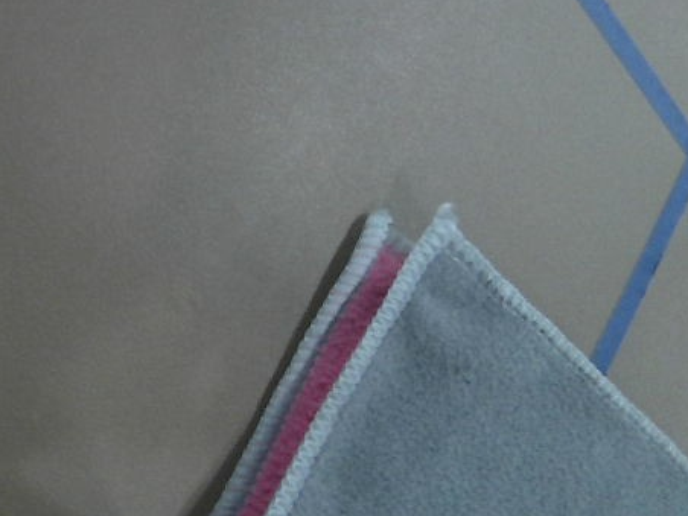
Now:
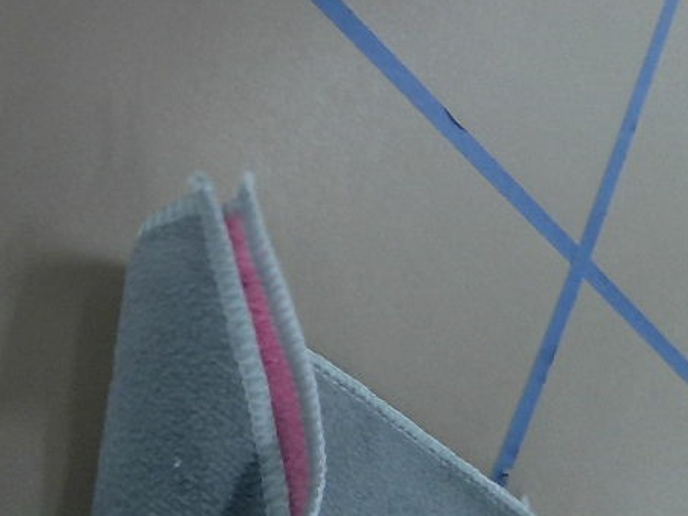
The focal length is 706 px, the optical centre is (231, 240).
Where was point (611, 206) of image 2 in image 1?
out of view
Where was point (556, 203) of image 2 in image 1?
[676, 79]
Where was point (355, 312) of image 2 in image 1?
[424, 165]
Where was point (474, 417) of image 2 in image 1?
[557, 323]
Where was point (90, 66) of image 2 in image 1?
out of view
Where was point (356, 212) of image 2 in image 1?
[437, 37]
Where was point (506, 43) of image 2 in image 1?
out of view
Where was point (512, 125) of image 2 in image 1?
out of view
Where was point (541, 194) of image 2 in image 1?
[660, 64]
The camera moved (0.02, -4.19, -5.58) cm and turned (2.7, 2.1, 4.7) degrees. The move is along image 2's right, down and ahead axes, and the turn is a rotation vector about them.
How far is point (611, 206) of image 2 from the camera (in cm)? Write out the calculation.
Match in image 1: out of view, so can't triangulate
Depth ≈ 33.7 cm
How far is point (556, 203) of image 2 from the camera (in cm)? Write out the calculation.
Match in image 1: (676, 79)
Lens distortion: small
Without the rotation = (676, 79) rotated by (-2.7, -2.1, -4.7) degrees = (624, 83)
Disparity in y = 83 - 203 = -120 px
Pixels from centre = 83 - 240 = -157 px
Depth = (focal length * move down - pixels from centre * move ahead) / disparity = (706 * (-4.19) - (-157) * (-5.58)) / (-120) = (-2958.14 - 876.06) / (-120) = -3834.2 / (-120) = 32.0 cm
